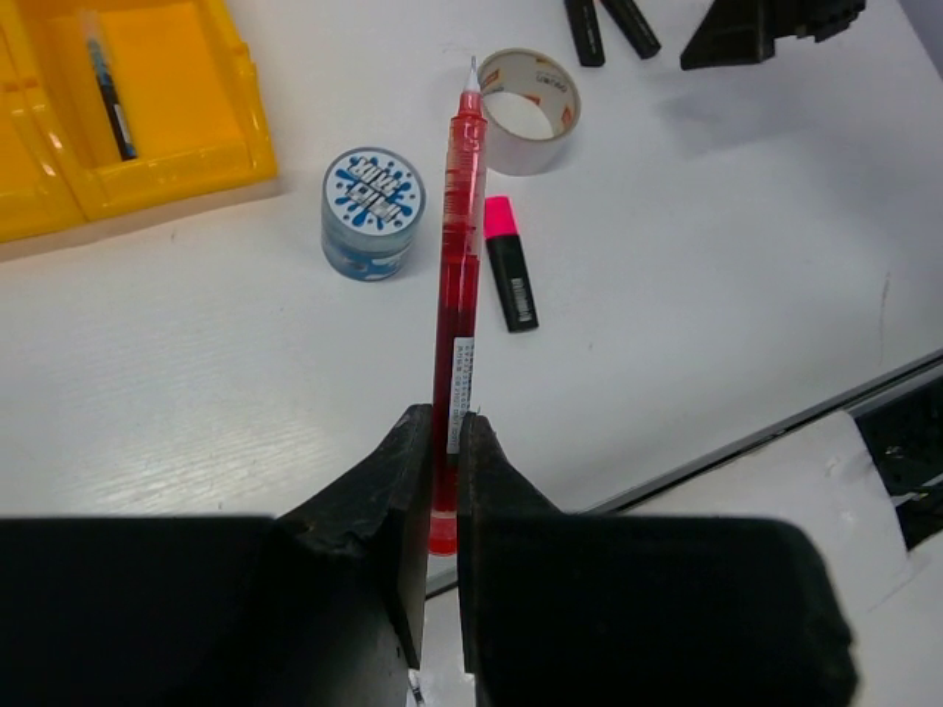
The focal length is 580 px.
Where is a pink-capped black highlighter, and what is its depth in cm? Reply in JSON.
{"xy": [503, 239], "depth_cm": 43.2}
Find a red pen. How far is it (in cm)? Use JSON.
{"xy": [463, 214], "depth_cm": 13.7}
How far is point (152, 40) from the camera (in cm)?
41.1
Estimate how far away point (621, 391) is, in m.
0.442
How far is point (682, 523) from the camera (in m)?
0.034
